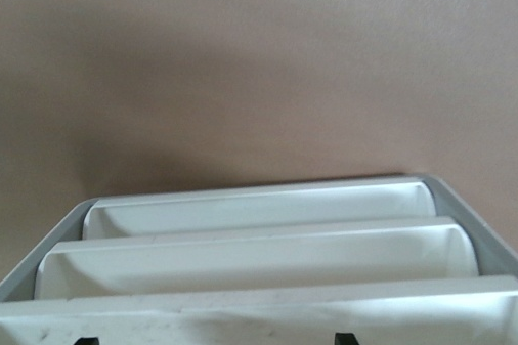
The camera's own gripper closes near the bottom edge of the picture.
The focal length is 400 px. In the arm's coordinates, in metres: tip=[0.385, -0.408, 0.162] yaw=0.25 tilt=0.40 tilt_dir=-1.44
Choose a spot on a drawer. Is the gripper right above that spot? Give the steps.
Drawer: at (253, 338)
Spot straight below the gripper: (222, 323)
Gap right in the image ≈ 0.014 m
Gap up in the image ≈ -0.007 m
Image right, in the arm's axes = (cos(yaw), sin(yaw)) = (cos(0.25), sin(0.25)) = (0.969, 0.247)
Image up, in the arm's axes = (-sin(yaw), cos(yaw)) = (-0.247, 0.969)
Move = gap right × image right + gap up × image up = 0.014 × (0.969, 0.247) + (-0.007) × (-0.247, 0.969) = (0.015, -0.003) m
Goal = tip + move = (0.385, -0.408) + (0.015, -0.003) = (0.400, -0.411) m
Length of the move = √(0.015² + (-0.003)²) = 0.015 m
Lined up (within 0.02 m)? 0.015 < 0.02, so yes
